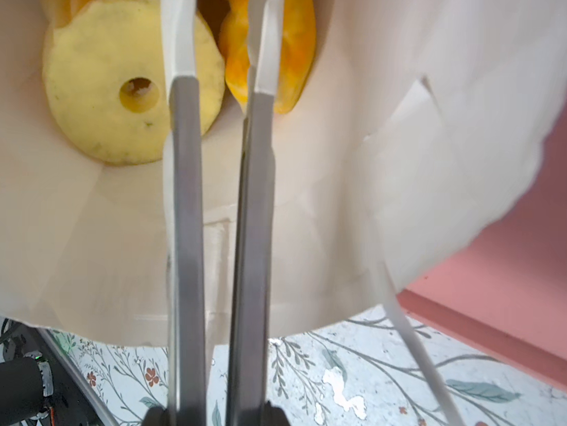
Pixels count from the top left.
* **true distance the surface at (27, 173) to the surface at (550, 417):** 0.255m
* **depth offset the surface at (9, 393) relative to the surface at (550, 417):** 0.120m
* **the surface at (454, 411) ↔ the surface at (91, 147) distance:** 0.219m
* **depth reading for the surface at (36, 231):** 0.126m
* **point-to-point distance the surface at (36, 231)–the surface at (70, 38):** 0.073m
